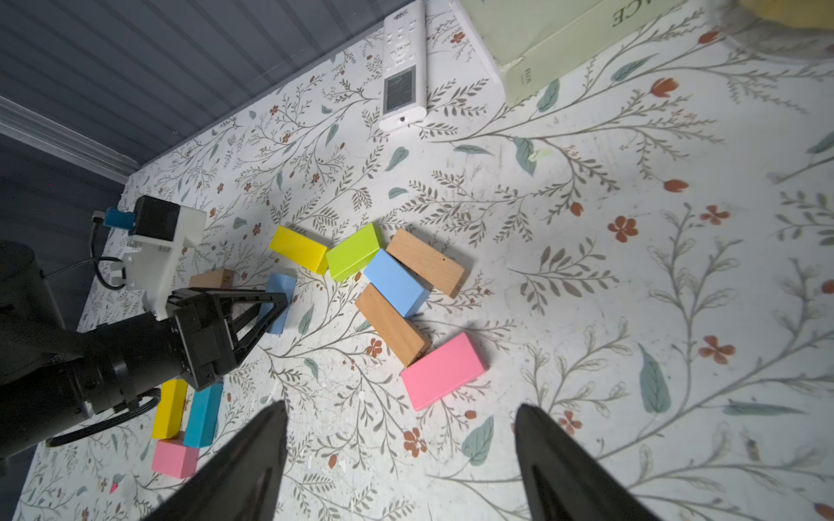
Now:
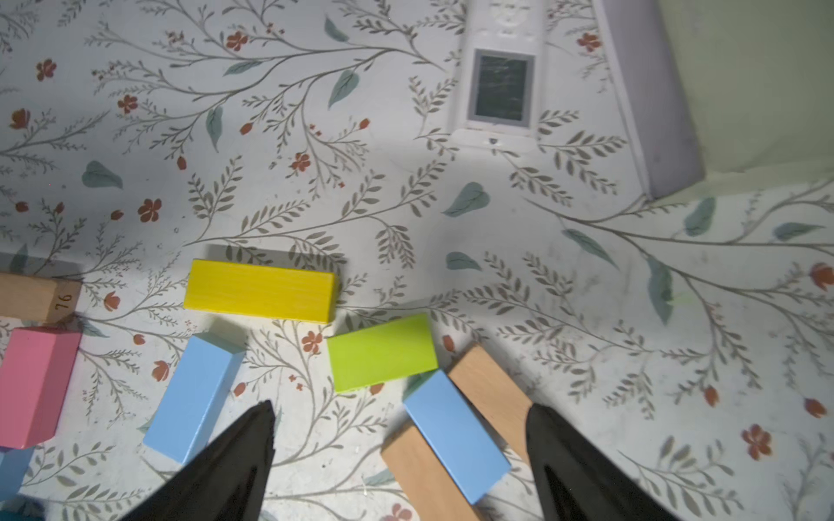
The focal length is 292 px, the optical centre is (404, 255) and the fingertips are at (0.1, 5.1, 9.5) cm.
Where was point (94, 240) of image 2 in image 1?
[237, 251]
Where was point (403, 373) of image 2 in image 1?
[363, 257]
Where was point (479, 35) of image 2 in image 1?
[385, 71]
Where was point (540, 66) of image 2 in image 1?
[420, 67]
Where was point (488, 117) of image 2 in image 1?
[393, 108]
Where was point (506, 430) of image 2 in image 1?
[429, 275]
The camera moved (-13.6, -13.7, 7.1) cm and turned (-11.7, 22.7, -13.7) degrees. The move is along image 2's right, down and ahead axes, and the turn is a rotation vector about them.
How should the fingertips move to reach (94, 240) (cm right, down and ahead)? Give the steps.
Same point in image 1: (237, 251)
Lens distortion: small
With the camera's turn undone = (237, 251) rotated by (11.7, -22.7, 13.7) degrees = (27, 97)
Parallax in y = 97 − 240 = -143 px
Pixels from centre = 97 − 255 = -158 px
Depth = (focal length × move down − pixels from centre × move ahead) ÷ parallax = (292 × (-13.7) − (-158) × 7.1) ÷ (-143) = (-4000.4 − (-1121.8)) ÷ (-143) = -2878.6 ÷ (-143) = 20.1 cm
Right of the camera = (x − centre x) × depth ÷ focal length = (94 − 404) × 20.1 ÷ 292 = -21.3 cm
Down from the camera = (y − centre y) × depth ÷ focal length = (240 − 255) × 20.1 ÷ 292 = -1.0 cm
Offset = (right, down, depth) − fingertips = (-21.3, -1.0, 20.1) − (0.1, 5.1, 9.5) = (-21.4, -6.1, 10.6) cm
If I closed now, would that point be between the fingertips? no
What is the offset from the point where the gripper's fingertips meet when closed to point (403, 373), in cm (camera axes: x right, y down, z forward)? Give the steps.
Same point in image 1: (363, 257)
Lens distortion: small
With the camera's turn undone = (363, 257) rotated by (11.7, -22.7, 13.7) degrees = (237, 165)
Parallax in y = 165 − 373 = -208 px
Pixels from centre = 165 − 255 = -90 px
Depth = (focal length × move down − pixels from centre × move ahead) ÷ parallax = (292 × (-13.7) − (-90) × 7.1) ÷ (-208) = (-4000.4 − (-639)) ÷ (-208) = -3361.4 ÷ (-208) = 16.2 cm
Right of the camera ≈ -0.1 cm
Down from the camera ≈ 6.1 cm
Offset = (right, down, depth) − fingertips = (-0.1, 6.1, 16.2) − (0.1, 5.1, 9.5) = (-0.2, 1.0, 6.7) cm
If I closed now, would that point be between the fingertips? no
